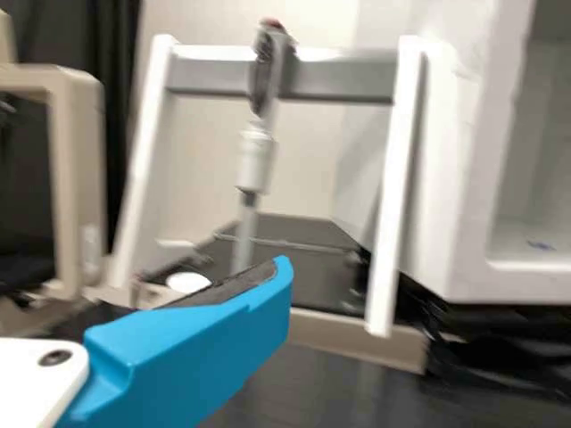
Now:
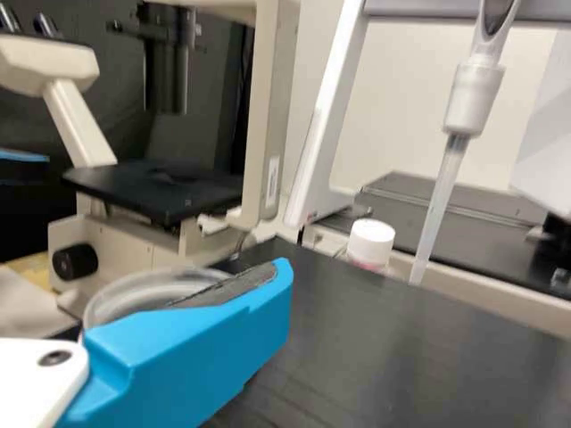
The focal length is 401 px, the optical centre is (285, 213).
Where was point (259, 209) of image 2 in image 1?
[78, 278]
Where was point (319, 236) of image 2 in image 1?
[154, 293]
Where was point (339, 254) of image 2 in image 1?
hidden
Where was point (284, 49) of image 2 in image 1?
[83, 128]
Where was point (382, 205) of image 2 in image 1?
[225, 251]
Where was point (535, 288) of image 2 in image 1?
[331, 311]
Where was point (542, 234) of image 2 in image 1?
[356, 260]
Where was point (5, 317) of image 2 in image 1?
out of view
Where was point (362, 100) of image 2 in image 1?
[221, 148]
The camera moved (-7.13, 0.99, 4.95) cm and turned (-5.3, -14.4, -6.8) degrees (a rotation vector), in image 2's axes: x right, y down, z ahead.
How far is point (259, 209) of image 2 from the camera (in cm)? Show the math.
Match in image 1: (78, 278)
Lens distortion: small
With the camera's turn undone = (78, 278) rotated by (5.3, 14.4, 6.8) degrees = (191, 219)
Disparity in x = 191 − 259 = -68 px
Pixels from centre = 191 − 285 = -94 px
Depth = (focal length × move right − pixels from centre × move ahead) / disparity = (401 × (-7.13) − (-94) × 4.95) / (-68) = (-2859.13 − (-465.3)) / (-68) = -2393.83 / (-68) = 35.2 cm
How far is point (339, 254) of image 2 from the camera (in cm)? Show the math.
Match in image 1: hidden, so can't triangulate
Estimated depth ≈ 38.9 cm
